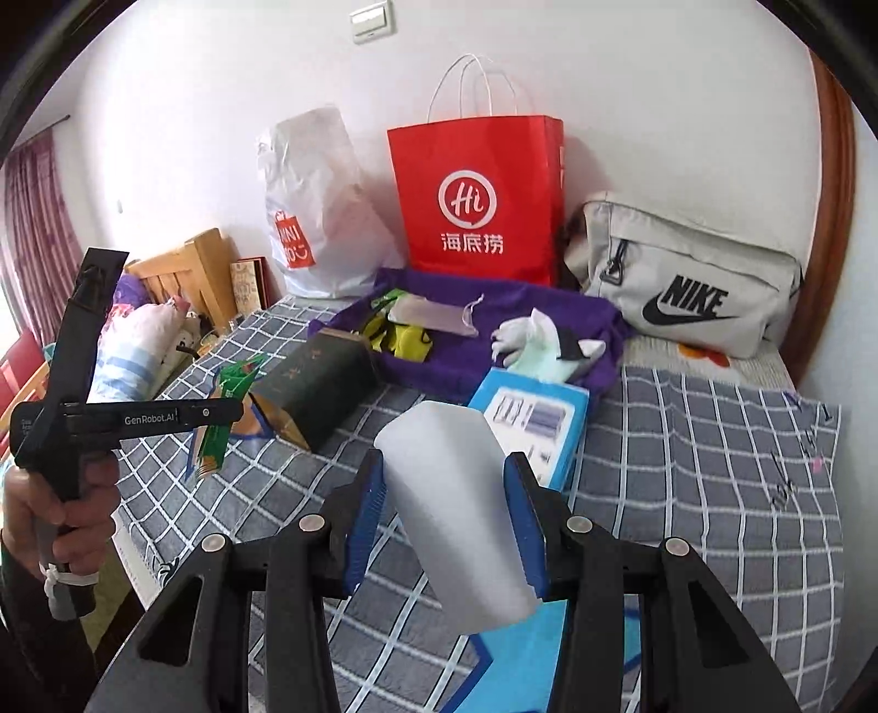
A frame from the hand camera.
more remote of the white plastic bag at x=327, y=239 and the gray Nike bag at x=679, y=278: white plastic bag
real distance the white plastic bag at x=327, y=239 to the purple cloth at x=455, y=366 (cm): 28.0
